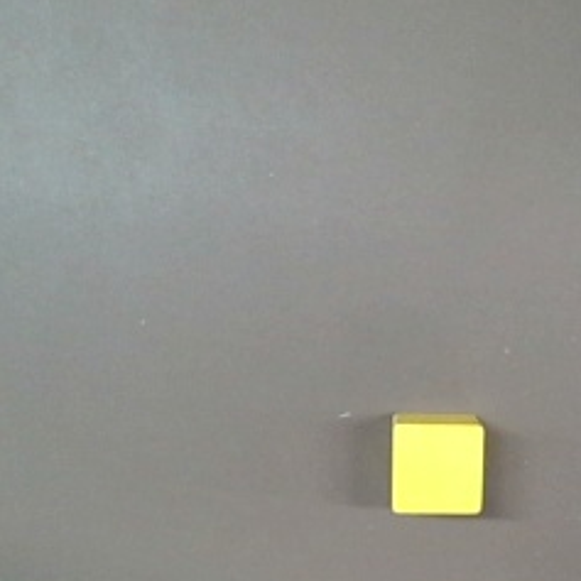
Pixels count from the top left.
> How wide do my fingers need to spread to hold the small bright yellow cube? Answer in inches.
2.0
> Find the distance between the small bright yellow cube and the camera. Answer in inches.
20.4
